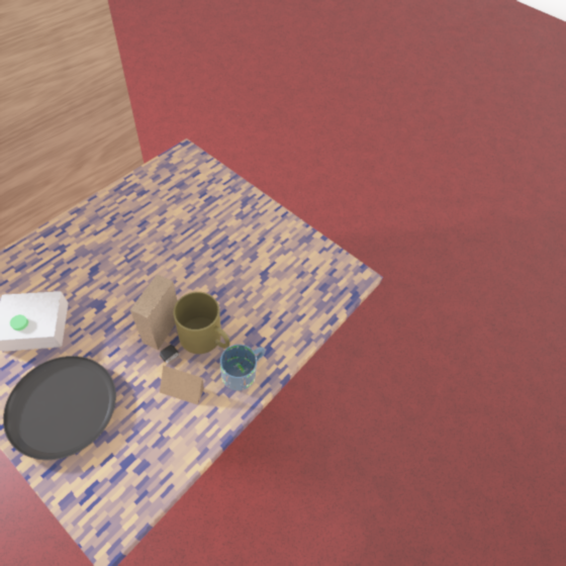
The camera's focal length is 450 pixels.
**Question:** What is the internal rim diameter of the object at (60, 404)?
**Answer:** approximately 0.20 metres

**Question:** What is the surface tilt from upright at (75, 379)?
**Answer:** approximately 90 deg

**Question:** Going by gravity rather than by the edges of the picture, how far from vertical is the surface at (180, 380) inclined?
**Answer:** approximately 31 deg

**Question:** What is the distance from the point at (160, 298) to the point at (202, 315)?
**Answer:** approximately 0.15 metres

